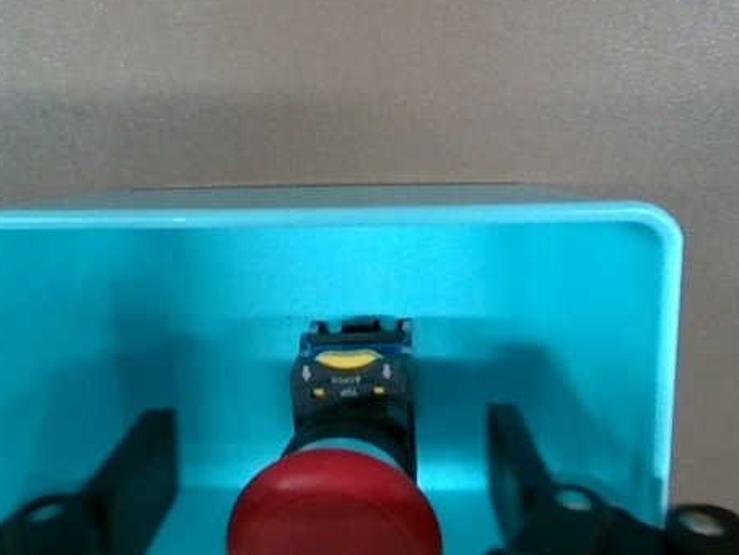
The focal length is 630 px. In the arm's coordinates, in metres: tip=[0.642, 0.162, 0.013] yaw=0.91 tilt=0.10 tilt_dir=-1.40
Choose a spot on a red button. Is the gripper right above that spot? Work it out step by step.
Red button: pixel (336, 529)
Where the gripper would land: (343, 388)
Error right in the image ~ 0.008 m
Error up in the image ~ 0.015 m, ignoring height (the point only appears below the landing spot because of the viewpoint)
Image right, in the arm's axes = (cos(yaw), sin(yaw)) = (cos(0.91), sin(0.91)) = (0.614, 0.790)
Image up, in the arm's axes = (-sin(yaw), cos(yaw)) = (-0.790, 0.614)
Move = error right * image right + error up * image up = 0.008 * (0.614, 0.790) + 0.015 * (-0.790, 0.614) = (-0.007, 0.016) m
Target = tip + move = (0.642, 0.162) + (-0.007, 0.016) = (0.635, 0.178) m
Distance to move = sqrt((-0.007)**2 + 0.016**2) = 0.017 m
Lined up (within 0.02 m)? 0.017 < 0.02, so yes
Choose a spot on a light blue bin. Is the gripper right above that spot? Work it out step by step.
Light blue bin: pixel (43, 314)
Where the gripper would land: (343, 388)
Error right in the image ~ -0.073 m
Error up in the image ~ 0.032 m
Image right, in the arm's axes = (cos(yaw), sin(yaw)) = (cos(0.91), sin(0.91)) = (0.614, 0.790)
Image up, in the arm's axes = (-sin(yaw), cos(yaw)) = (-0.790, 0.614)
Move = error right * image right + error up * image up = -0.073 * (0.614, 0.790) + 0.032 * (-0.790, 0.614) = (-0.070, -0.038) m
Target = tip + move = (0.642, 0.162) + (-0.070, -0.038) = (0.572, 0.124) m
Distance to move = sqrt((-0.070)**2 + (-0.038)**2) = 0.080 m
Lined up (within 0.02 m)? 0.080 >= 0.02, so no
